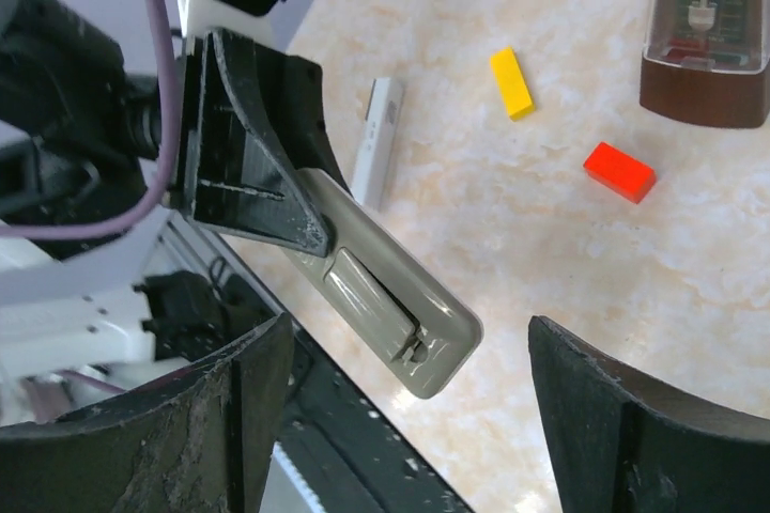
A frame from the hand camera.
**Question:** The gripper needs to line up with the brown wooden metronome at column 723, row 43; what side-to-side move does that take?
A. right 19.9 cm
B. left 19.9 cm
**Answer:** A.

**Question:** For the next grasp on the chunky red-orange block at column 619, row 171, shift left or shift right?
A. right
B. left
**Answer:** A.

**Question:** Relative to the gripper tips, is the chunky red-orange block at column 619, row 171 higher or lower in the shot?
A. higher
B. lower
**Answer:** A.

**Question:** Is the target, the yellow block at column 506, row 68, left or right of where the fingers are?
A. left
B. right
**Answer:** B.

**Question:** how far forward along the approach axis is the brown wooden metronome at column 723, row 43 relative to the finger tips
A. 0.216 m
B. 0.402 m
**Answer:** A.

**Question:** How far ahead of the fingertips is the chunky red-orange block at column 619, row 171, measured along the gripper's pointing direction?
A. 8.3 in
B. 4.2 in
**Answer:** A.

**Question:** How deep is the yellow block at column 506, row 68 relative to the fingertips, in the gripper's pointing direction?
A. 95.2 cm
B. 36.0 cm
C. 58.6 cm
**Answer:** B.

